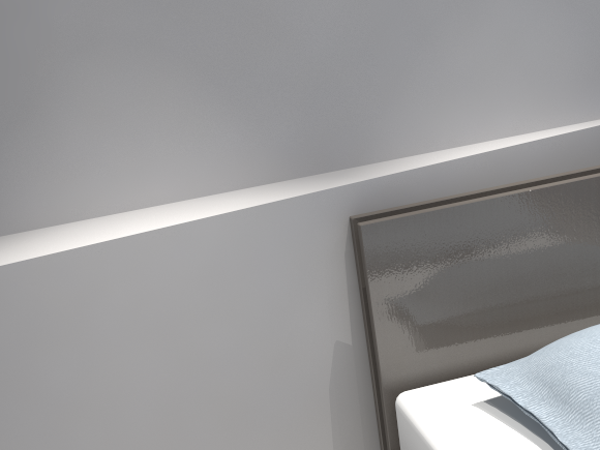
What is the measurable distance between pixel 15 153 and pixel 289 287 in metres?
0.70

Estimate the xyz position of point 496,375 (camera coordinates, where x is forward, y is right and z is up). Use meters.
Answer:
(2.04, 0.42, -0.32)

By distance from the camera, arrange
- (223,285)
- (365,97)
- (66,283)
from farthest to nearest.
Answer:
(365,97)
(223,285)
(66,283)

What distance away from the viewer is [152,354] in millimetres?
2075

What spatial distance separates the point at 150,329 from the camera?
2.06m

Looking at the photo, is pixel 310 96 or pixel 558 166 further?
pixel 558 166

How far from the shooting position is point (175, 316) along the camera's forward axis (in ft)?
6.80

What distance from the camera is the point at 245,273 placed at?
2.11 metres

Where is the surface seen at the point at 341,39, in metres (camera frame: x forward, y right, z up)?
(2.20, 0.10, 0.45)

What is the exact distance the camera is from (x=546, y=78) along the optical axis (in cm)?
236

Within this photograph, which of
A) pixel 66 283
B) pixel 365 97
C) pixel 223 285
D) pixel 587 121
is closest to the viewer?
pixel 66 283

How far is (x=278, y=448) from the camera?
7.40 feet

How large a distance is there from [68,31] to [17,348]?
71cm

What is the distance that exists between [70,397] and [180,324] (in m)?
0.29

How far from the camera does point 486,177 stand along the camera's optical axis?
2.29 metres

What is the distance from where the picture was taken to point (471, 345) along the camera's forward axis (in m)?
2.23

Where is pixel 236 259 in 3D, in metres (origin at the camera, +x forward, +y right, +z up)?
(2.09, -0.15, -0.08)

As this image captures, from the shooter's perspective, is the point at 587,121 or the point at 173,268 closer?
the point at 173,268

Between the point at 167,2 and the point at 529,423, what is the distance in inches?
47.8

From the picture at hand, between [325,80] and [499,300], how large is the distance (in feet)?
2.20

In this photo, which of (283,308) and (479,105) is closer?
(283,308)

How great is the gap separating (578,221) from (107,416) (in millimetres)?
1195

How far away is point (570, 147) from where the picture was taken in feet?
7.73
